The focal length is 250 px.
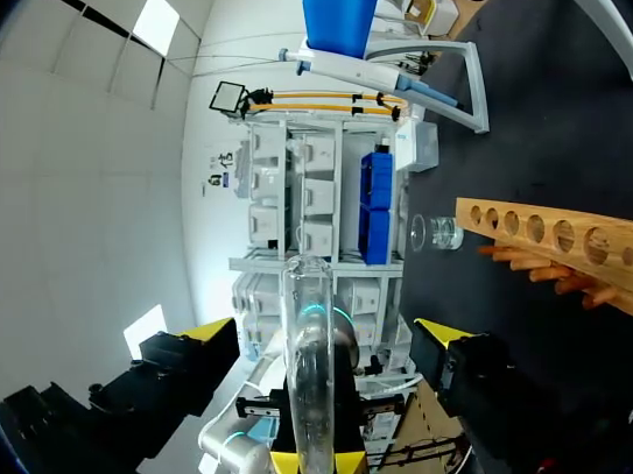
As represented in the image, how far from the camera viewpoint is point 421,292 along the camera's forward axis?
569 mm

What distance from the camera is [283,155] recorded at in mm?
1757

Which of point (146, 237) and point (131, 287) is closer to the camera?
point (131, 287)

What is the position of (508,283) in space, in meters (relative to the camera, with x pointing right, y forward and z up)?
(0.249, 0.243, -0.061)

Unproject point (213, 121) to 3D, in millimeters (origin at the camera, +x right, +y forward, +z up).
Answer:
(-1108, 2266, 1229)

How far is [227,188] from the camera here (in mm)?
2390

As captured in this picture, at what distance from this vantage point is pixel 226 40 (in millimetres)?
2073

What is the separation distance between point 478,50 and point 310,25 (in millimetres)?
281

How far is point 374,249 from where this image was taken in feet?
5.939

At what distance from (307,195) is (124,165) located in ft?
5.127

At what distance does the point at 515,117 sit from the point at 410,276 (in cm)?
52.9

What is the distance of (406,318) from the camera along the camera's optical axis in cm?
67.8

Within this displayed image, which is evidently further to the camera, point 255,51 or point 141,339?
point 255,51

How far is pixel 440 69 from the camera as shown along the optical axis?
39.2cm

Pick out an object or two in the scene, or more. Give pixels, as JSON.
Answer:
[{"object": "glass beaker", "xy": [443, 235]}, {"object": "rack", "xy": [567, 238]}, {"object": "tube", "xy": [308, 373]}]

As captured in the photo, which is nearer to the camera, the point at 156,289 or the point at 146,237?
the point at 146,237

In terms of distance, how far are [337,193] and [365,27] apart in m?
1.602

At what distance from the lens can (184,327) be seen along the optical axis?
8.195 feet
